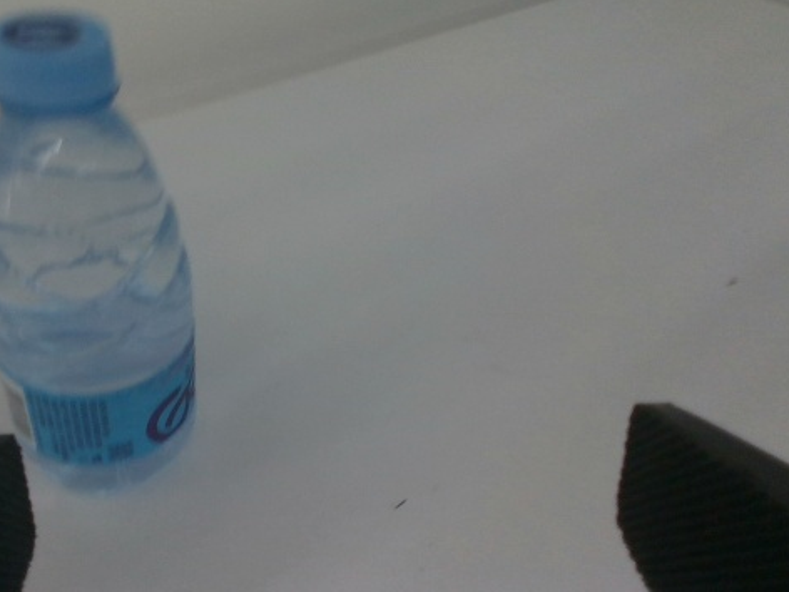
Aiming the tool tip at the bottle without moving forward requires 2.4 inches to the left and 0.3 inches up.
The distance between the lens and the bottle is 8.1 inches.
